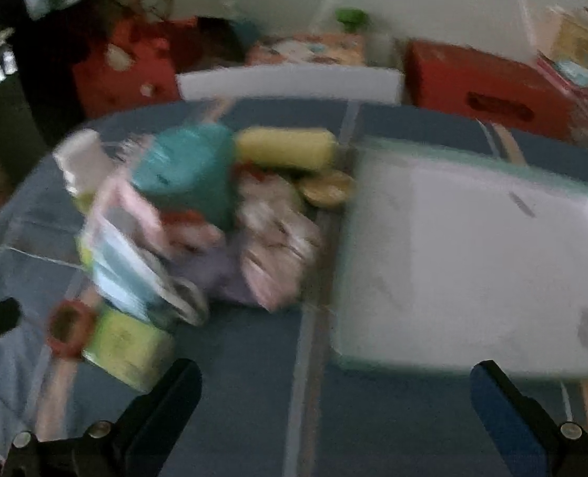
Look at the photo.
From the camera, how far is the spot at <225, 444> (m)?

About 0.169 metres

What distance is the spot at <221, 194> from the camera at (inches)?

About 10.0 inches

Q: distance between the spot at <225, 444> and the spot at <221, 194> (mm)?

About 183 millimetres

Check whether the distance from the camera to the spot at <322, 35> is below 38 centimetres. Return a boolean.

False

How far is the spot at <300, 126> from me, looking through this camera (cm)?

About 42.8 centimetres

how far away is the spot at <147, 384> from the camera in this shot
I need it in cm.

About 19.7 centimetres

